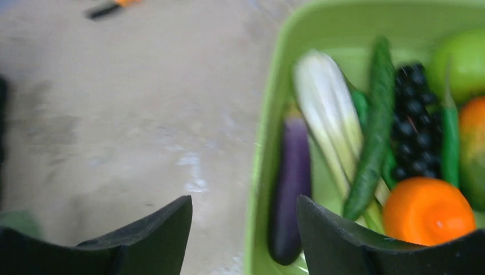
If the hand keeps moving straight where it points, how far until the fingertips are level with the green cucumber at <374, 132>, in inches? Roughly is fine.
Around 5 in

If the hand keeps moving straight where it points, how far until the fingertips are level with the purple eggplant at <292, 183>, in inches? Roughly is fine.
Around 4 in

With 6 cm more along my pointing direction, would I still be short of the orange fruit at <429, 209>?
No

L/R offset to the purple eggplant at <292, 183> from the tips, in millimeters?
Right: 56 mm

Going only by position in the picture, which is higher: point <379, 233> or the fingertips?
The fingertips

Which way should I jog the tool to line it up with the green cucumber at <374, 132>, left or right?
Right

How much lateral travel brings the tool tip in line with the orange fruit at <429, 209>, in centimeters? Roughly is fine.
Right: 17 cm

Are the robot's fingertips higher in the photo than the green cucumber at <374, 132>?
No

